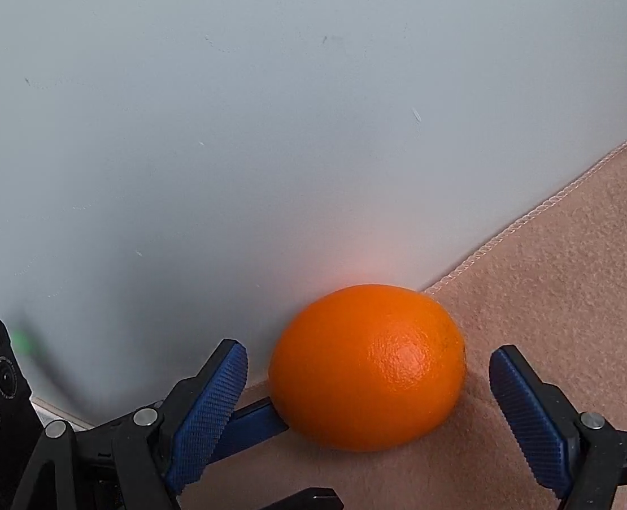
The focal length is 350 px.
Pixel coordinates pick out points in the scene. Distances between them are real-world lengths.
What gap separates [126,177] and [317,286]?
0.11 m

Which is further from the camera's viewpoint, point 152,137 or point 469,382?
point 469,382

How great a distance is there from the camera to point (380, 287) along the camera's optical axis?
0.490 ft

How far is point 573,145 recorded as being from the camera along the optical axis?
0.15 meters

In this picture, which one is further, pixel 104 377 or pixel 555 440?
pixel 104 377

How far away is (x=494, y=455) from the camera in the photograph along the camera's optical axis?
12.6 centimetres

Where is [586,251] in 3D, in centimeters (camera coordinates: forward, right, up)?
(14.2, 14.3, 0.2)

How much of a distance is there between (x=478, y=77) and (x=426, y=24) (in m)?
0.03

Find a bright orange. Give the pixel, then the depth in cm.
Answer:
(368,368), 12.7 cm

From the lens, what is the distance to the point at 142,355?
7.42 inches

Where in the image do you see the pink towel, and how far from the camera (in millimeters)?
(615, 348), 111 millimeters

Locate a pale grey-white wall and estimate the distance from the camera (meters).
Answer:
[305, 94], 0.120 meters

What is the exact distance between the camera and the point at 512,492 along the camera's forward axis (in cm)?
11.0

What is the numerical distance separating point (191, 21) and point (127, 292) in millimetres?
127

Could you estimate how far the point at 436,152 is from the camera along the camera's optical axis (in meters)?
0.14

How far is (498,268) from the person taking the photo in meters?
0.17

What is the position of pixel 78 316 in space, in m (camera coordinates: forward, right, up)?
(0.162, -0.134, -0.034)

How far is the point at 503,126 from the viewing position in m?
0.14

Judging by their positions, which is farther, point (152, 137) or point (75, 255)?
point (75, 255)

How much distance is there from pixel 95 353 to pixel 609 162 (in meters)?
0.34
